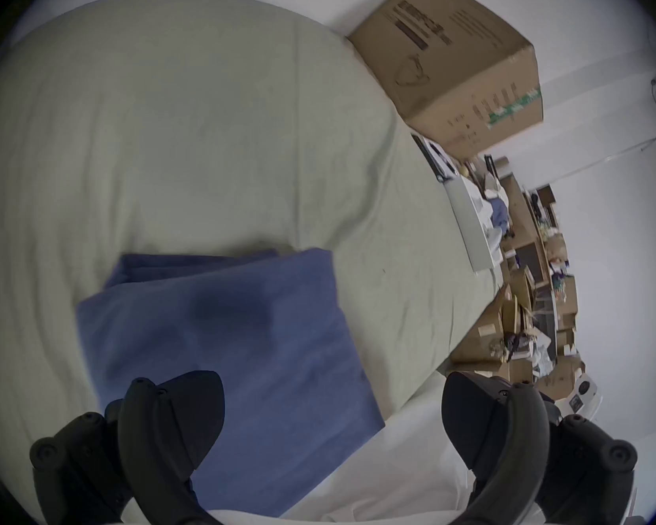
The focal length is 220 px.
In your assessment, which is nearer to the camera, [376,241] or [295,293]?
[295,293]

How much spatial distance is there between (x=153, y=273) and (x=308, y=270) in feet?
0.446

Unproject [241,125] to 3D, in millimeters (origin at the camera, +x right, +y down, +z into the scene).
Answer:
(-106, -168, 231)

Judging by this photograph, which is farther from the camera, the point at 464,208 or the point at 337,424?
the point at 464,208

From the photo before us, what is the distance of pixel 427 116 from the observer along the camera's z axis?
1.828 feet

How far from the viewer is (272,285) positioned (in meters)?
0.185

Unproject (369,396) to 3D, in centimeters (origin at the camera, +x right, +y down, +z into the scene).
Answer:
(4.7, 15.4, 22.4)

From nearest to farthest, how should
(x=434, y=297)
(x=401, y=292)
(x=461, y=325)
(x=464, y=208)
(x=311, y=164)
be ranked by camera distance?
(x=311, y=164)
(x=401, y=292)
(x=434, y=297)
(x=461, y=325)
(x=464, y=208)

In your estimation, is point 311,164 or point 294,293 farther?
point 311,164

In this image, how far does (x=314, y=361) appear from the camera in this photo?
0.658 feet

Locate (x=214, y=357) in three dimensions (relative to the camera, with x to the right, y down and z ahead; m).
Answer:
(-0.087, 0.072, 0.147)

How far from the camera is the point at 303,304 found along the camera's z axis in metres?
0.201

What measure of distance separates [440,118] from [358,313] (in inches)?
27.14

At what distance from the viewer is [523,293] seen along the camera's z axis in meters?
1.160

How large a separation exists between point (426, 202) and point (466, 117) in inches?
17.35

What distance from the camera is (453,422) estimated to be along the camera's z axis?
0.072 metres

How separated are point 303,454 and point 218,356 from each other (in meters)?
0.131

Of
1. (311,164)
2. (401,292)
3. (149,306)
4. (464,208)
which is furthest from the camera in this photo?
(464,208)

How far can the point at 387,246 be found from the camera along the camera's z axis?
32.9 cm

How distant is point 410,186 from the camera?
437 millimetres

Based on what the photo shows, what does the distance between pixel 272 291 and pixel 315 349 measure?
70mm

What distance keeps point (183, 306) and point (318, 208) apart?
18.4 centimetres

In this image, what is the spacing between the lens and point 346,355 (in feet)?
0.727
